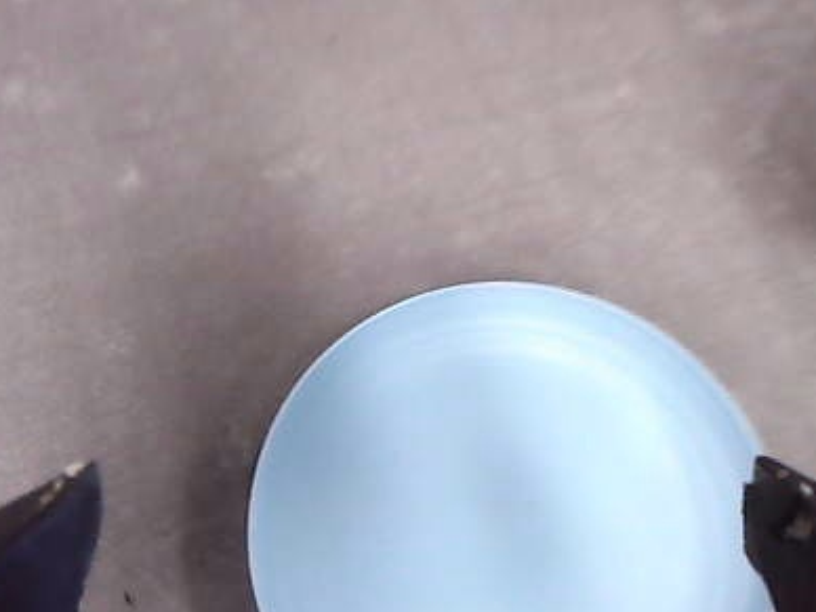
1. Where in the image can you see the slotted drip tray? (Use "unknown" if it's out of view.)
unknown
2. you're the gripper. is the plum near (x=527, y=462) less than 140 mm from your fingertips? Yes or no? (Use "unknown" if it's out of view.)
unknown
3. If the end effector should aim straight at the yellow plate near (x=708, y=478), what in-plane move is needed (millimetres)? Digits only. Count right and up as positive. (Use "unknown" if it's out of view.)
unknown
4. Point to a plate. (Use "unknown" if it's out of view.)
(x=512, y=543)
